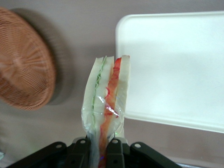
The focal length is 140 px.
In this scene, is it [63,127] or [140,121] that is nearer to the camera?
[140,121]

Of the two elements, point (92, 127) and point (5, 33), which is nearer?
point (92, 127)

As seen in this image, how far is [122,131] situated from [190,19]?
25.4 cm

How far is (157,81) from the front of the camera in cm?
32.9

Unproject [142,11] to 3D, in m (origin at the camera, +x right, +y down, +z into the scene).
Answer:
(0.062, -0.154, 0.277)

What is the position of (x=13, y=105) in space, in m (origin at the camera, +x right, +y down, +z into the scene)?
(-0.327, 0.064, 0.445)

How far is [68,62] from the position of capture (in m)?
0.380

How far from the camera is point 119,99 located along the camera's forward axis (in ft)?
0.432

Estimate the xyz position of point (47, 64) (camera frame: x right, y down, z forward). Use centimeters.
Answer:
(-16.4, -5.4, 33.9)

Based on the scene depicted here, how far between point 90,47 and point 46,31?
0.417 feet

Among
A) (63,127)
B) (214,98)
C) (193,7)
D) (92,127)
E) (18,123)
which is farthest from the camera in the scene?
(18,123)

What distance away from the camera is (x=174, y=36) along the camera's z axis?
27.8 centimetres

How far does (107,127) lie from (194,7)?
27.4cm

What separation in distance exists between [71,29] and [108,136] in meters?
0.304

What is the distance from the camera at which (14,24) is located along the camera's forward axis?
0.350m

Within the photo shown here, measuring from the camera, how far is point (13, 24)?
0.356m

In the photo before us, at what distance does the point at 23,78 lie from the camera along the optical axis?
438mm

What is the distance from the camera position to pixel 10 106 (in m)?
0.554

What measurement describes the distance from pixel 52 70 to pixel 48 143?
402mm

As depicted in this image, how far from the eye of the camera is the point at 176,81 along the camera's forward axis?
31.6 centimetres

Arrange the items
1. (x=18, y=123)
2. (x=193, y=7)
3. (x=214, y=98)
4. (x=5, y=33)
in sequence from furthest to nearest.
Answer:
1. (x=18, y=123)
2. (x=5, y=33)
3. (x=214, y=98)
4. (x=193, y=7)

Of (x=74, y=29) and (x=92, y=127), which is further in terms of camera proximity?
(x=74, y=29)

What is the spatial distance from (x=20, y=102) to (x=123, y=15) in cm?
41.8
